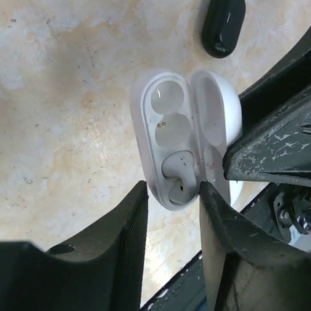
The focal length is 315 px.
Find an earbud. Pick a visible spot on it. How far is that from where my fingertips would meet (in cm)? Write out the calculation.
Where the fingertips would meet: at (174, 189), depth ~ 14.9 cm
Earbud: at (178, 174), depth ~ 14.0 cm
Ahead = object depth - fingertip depth = 14.0 - 14.9 = -0.9 cm
Right of the fingertips ~ 0.2 cm
Down from the fingertips ~ -0.8 cm
Total distance = sqrt(ahead**2 + right**2 + down**2) = sqrt((-0.9)**2 + 0.2**2 + (-0.8)**2) = 1.2 cm
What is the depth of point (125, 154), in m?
0.27
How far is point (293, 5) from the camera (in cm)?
38.9
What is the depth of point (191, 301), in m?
0.36
